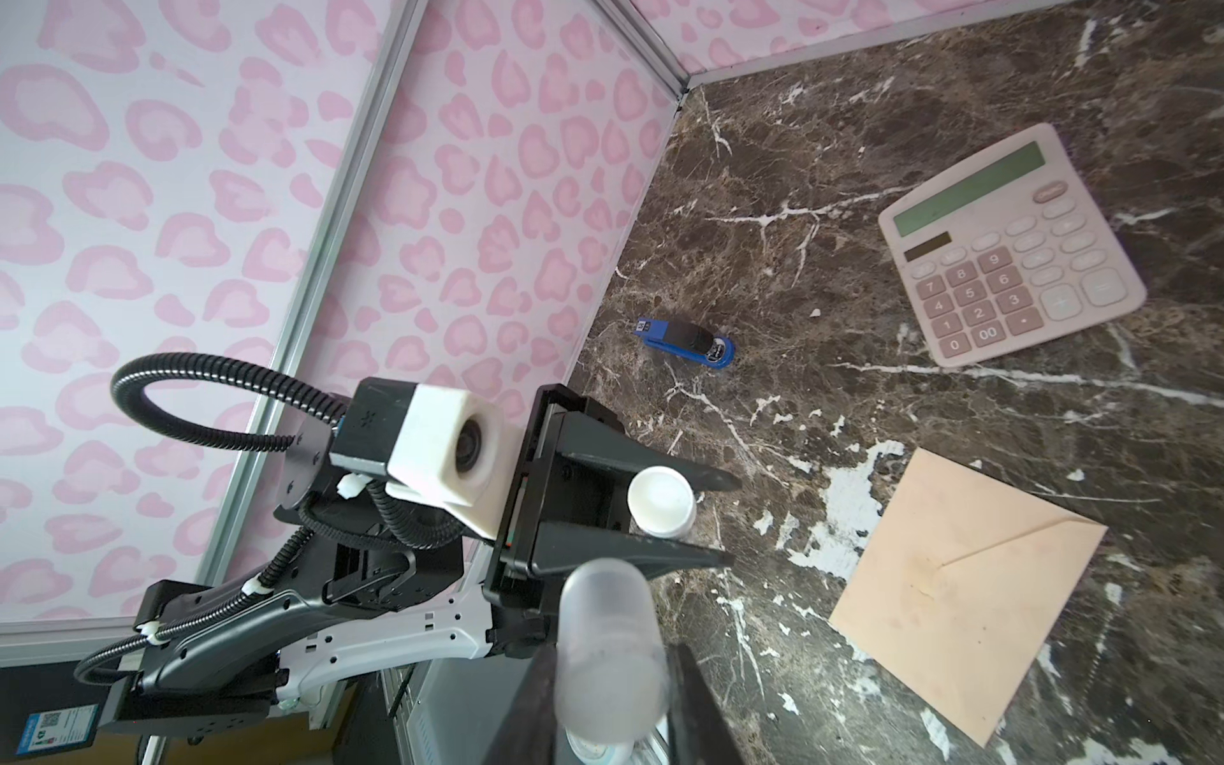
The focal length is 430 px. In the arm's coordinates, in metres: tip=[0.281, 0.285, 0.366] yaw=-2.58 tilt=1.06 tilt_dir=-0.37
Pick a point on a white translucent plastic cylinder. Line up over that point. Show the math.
White translucent plastic cylinder: pixel (609, 699)
Where the gripper would land: (603, 628)
Gap right in the picture ≈ 0.008 m
Gap up in the picture ≈ -0.010 m
Picture right, in the arm's axes = (cos(yaw), sin(yaw)) = (cos(-2.58), sin(-2.58)) = (-0.846, -0.533)
Picture up, in the arm's axes = (-sin(yaw), cos(yaw)) = (0.533, -0.846)
Move = gap right · picture right + gap up · picture up = 0.008 · (-0.846, -0.533) + (-0.010) · (0.533, -0.846) = (-0.012, 0.004) m
New position = tip + move = (0.281, 0.285) + (-0.012, 0.004) = (0.269, 0.289) m
Length of the move = √((-0.012)² + 0.004²) = 0.013 m
Lined up before the move (within 0.02 m)? 0.013 < 0.02, so yes
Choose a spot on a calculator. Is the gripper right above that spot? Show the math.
Calculator: pixel (1013, 264)
Where the gripper would land: (603, 628)
Gap right in the picture ≈ 0.087 m
Gap up in the picture ≈ 0.200 m
Picture right, in the arm's axes = (cos(yaw), sin(yaw)) = (cos(-2.58), sin(-2.58)) = (-0.846, -0.533)
Picture up, in the arm's axes = (-sin(yaw), cos(yaw)) = (0.533, -0.846)
Move = gap right · picture right + gap up · picture up = 0.087 · (-0.846, -0.533) + 0.200 · (0.533, -0.846) = (0.033, -0.216) m
New position = tip + move = (0.281, 0.285) + (0.033, -0.216) = (0.314, 0.069) m
Length of the move = √(0.033² + (-0.216)²) = 0.219 m
Lined up (within 0.02 m)? 0.219 ≥ 0.02, so no
